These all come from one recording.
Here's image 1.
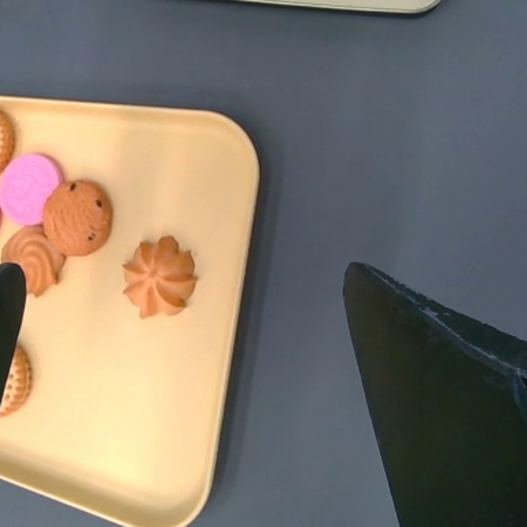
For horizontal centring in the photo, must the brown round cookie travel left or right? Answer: right
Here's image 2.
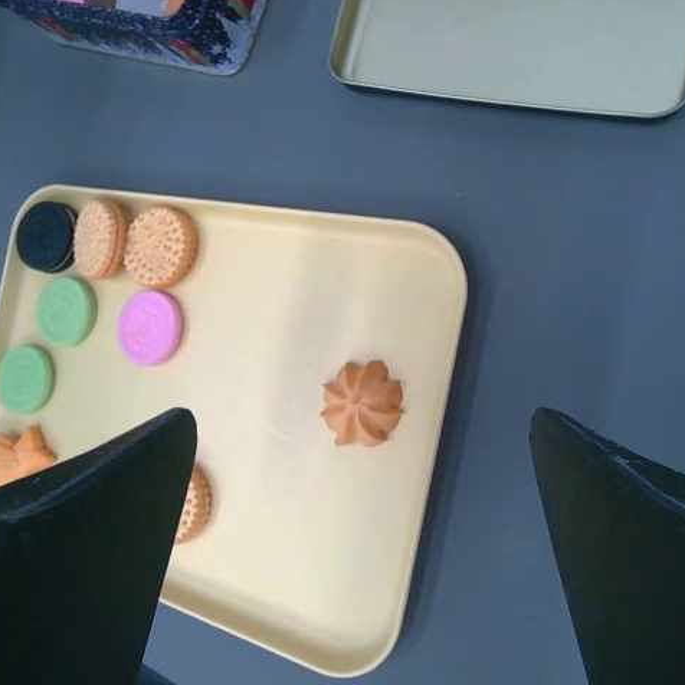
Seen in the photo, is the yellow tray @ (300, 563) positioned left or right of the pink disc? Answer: right
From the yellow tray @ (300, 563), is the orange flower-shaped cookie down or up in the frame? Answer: up
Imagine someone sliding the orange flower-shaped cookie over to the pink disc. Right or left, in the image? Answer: left
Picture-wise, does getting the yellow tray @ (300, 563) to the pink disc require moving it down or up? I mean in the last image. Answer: up
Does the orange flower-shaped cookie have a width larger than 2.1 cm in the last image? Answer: Yes
